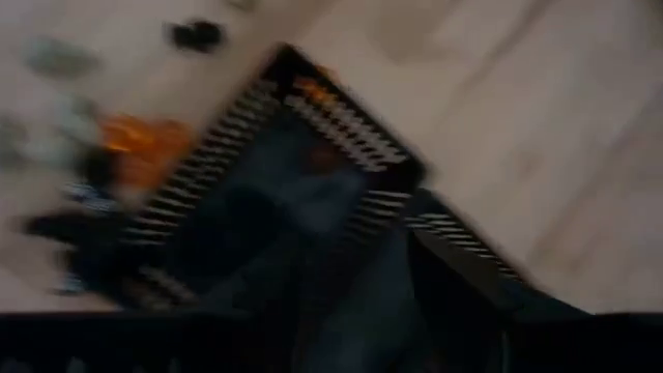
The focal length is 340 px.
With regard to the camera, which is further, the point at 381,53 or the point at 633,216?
the point at 633,216

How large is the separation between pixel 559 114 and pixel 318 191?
22.1 centimetres

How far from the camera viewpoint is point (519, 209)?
10.59 inches

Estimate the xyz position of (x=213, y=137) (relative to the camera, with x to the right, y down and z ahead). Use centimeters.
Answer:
(-6.3, -2.7, 17.5)

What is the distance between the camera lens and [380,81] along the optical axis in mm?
249

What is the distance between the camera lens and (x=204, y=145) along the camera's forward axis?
0.173 m

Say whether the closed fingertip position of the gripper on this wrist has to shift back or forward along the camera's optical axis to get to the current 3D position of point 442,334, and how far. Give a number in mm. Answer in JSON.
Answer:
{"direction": "back", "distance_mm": 26}

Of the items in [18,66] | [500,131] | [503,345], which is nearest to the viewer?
[503,345]

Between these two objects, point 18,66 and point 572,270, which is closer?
point 18,66

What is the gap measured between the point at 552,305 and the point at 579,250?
0.276 metres

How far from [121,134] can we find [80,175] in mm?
35

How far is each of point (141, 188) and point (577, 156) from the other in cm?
33.9

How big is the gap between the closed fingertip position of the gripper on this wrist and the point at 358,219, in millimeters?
121

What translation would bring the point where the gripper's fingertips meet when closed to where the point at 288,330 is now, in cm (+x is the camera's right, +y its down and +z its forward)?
(-2.1, 1.5, -2.9)

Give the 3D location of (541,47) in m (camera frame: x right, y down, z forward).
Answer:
(0.178, -0.122, 0.285)

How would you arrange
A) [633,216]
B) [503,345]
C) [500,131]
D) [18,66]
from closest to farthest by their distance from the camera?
[503,345] < [18,66] < [500,131] < [633,216]

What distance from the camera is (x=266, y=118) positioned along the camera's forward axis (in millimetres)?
218

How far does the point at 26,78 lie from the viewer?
0.198 metres

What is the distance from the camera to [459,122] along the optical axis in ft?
0.859

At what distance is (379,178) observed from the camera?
23.4 cm

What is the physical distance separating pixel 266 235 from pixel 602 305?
0.287m

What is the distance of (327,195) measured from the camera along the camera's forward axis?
0.764 feet

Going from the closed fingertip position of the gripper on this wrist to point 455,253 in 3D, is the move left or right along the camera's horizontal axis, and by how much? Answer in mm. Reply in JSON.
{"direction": "right", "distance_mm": 21}

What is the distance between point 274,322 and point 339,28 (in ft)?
0.753

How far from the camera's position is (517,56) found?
279 mm

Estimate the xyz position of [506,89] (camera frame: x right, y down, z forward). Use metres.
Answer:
(0.141, -0.082, 0.274)

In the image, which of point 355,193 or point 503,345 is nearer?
point 503,345
